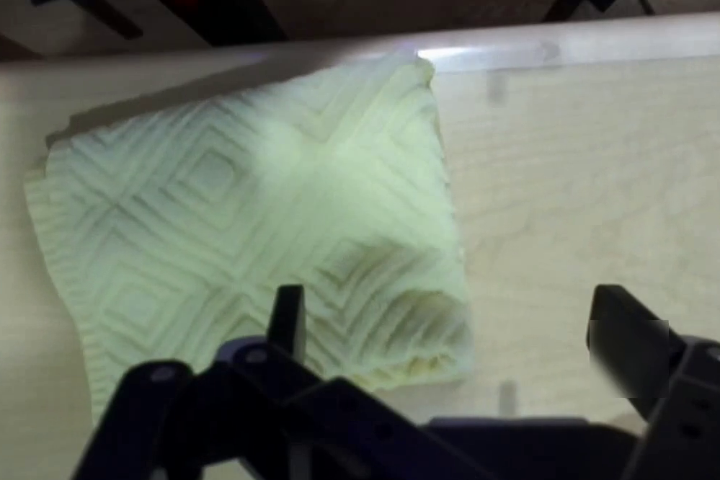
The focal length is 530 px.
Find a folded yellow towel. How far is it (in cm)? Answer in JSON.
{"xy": [254, 210], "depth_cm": 26.2}
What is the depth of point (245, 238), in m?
0.264
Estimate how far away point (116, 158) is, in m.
0.265
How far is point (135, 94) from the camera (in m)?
0.300
